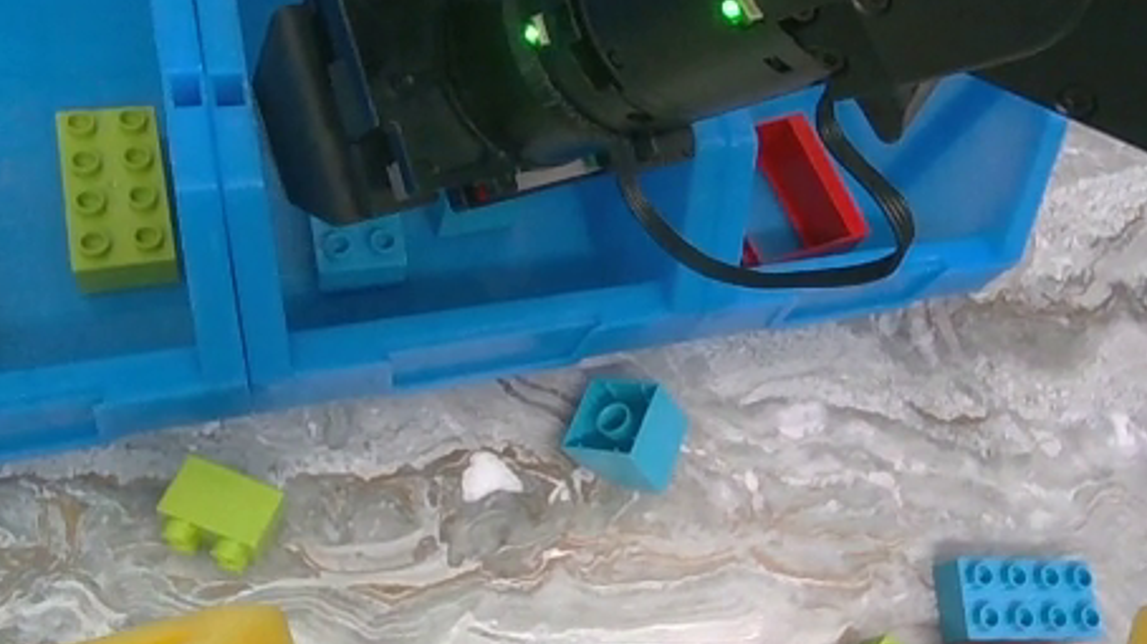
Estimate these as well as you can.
Prompt: Jaw opening for the small green brick?
Response: Looks like 3.4 cm.

Prompt: Distance of the light blue cube seen at (x=625, y=430) relative to the small green brick seen at (x=218, y=506)?
Response: Just about 13.8 cm.

